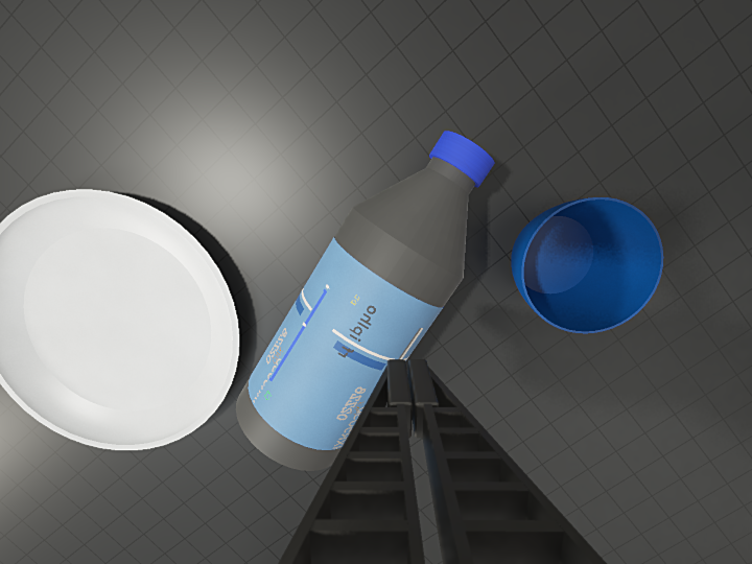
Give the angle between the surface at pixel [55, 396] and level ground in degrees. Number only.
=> 24
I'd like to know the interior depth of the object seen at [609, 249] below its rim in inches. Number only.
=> 2
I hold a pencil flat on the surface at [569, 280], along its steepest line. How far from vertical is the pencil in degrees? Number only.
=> 89
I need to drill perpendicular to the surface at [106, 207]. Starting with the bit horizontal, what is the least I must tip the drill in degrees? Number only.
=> 59
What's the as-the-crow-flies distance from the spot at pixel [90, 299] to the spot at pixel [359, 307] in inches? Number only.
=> 8
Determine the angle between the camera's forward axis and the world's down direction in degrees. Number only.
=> 12
